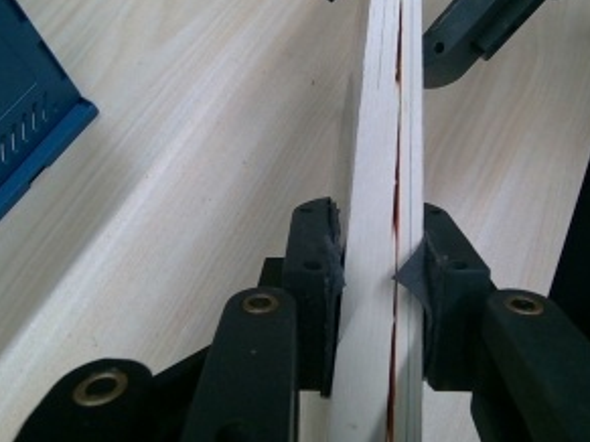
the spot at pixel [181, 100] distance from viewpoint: 23.5 cm
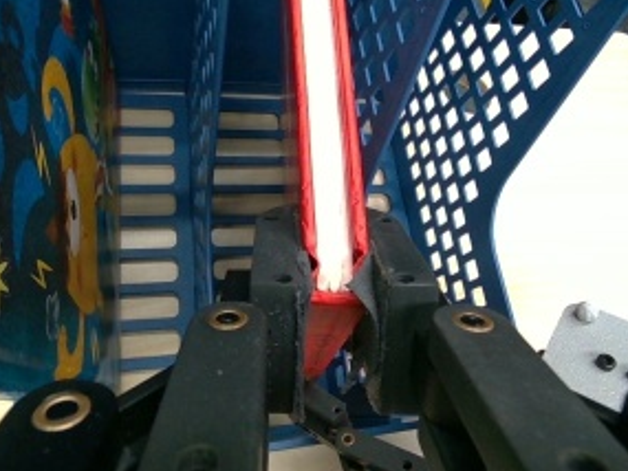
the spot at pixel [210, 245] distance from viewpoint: 23.8 cm
